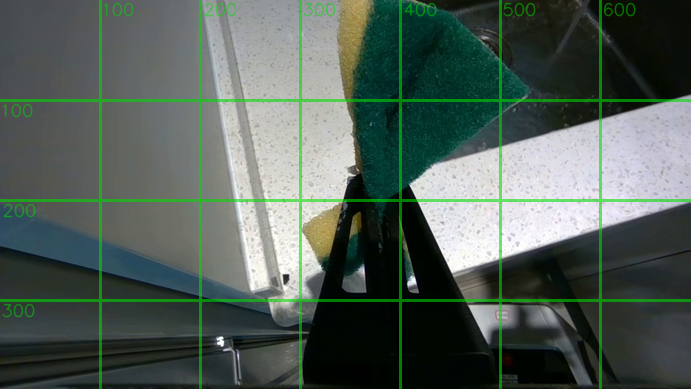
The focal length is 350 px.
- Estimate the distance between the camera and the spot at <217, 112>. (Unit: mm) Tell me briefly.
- Roughly 300 millimeters from the viewpoint.
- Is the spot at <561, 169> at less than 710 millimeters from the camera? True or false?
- True
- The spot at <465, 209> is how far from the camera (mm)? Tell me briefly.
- It's about 312 millimeters away.
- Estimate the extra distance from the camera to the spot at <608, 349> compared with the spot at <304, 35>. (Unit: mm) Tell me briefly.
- Looks like 439 millimeters.
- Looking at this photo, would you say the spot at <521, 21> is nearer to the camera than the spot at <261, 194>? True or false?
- False
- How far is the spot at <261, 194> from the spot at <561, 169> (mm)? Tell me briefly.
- I get 283 millimeters.
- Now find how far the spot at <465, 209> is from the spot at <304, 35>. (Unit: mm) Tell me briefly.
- I'd say 268 millimeters.
